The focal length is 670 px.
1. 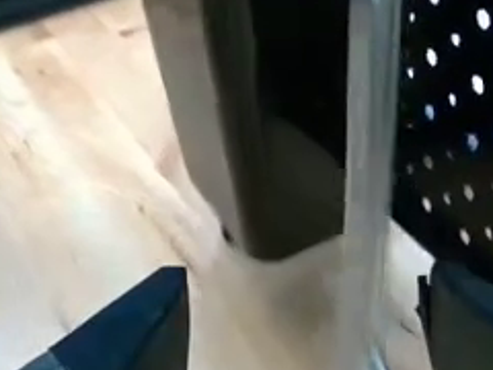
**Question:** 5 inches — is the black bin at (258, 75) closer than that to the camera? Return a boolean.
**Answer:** False

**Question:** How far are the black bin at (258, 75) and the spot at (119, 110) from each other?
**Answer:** 10.8 inches.

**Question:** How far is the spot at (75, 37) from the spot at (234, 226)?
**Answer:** 14.1 inches.

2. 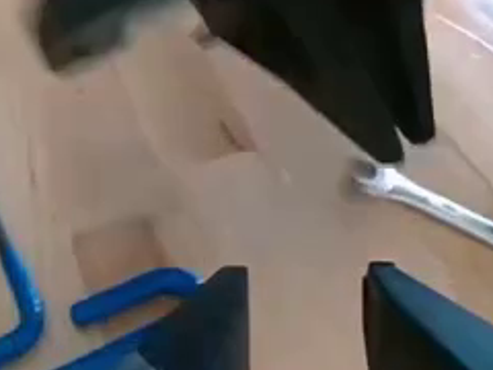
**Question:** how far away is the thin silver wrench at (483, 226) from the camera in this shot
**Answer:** 10.8 inches.

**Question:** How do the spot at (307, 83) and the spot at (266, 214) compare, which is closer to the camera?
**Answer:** The spot at (307, 83).

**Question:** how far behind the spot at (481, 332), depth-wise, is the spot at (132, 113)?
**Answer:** 8.4 inches.

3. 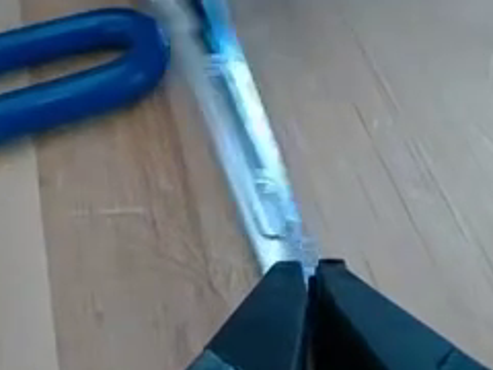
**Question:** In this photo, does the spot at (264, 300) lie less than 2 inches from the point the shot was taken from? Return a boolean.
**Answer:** False

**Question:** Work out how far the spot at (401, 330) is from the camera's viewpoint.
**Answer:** 3.1 inches.

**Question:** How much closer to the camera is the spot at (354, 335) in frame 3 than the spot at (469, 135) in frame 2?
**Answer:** 9.2 inches.

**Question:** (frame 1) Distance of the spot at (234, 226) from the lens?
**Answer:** 10.1 inches.

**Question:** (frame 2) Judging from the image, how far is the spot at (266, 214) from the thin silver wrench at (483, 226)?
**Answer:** 3.6 inches.

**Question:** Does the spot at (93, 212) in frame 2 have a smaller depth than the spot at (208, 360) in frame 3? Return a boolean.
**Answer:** False

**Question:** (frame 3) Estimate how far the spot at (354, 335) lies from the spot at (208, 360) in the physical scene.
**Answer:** 0.7 inches.

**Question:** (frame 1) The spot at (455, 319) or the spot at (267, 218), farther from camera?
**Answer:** The spot at (267, 218).

